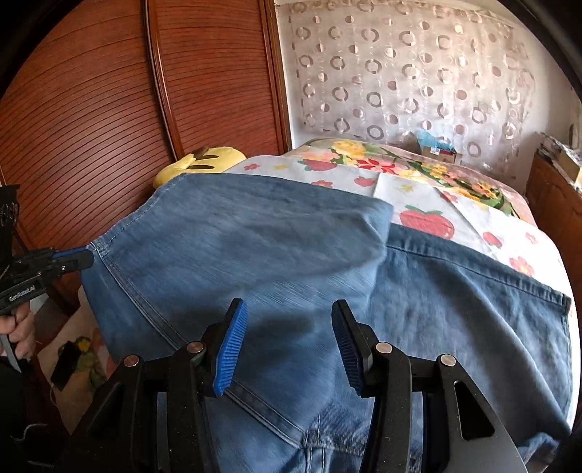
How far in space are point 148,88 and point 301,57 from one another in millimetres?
1681

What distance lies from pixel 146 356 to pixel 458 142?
7.129 ft

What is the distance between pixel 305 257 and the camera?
0.175 m

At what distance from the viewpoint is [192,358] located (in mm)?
69

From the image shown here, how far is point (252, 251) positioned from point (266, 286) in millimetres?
42

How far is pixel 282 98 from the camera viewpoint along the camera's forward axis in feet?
3.678

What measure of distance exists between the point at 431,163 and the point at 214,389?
141.7cm

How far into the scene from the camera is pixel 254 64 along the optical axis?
0.862m

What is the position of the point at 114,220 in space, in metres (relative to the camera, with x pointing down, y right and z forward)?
(-0.106, -0.620, 0.626)

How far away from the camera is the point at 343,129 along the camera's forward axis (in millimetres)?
1875

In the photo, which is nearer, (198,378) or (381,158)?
(198,378)

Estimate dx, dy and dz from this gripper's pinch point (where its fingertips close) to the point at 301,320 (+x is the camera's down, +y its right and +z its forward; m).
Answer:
(0.007, 0.006, 0.005)

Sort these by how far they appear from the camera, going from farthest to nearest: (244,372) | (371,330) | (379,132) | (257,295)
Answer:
(379,132) → (257,295) → (244,372) → (371,330)

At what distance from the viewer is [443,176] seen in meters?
0.951

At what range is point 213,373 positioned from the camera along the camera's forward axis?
6.6cm

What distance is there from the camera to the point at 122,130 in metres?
0.534

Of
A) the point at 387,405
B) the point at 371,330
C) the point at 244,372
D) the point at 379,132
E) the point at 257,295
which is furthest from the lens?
the point at 379,132

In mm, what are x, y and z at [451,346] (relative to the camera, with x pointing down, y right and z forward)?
(67, 112, 117)

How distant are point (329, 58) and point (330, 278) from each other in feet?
7.075

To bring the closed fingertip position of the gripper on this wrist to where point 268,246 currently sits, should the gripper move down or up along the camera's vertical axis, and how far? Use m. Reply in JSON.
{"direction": "up", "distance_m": 0.039}

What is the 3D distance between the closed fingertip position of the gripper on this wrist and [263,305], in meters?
0.022

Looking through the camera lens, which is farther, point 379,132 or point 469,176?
point 379,132

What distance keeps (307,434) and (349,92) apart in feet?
7.143

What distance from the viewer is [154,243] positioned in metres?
0.204

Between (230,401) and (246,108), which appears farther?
(246,108)

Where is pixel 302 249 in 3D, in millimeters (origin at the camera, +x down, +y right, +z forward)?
(-1, 11, 183)

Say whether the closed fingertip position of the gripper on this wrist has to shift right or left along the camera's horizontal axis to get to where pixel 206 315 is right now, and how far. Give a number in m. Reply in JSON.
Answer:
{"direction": "left", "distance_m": 0.056}
